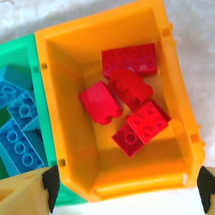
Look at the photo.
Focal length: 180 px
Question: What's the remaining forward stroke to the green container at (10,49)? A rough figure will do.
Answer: ~11 cm

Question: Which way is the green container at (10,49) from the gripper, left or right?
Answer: left

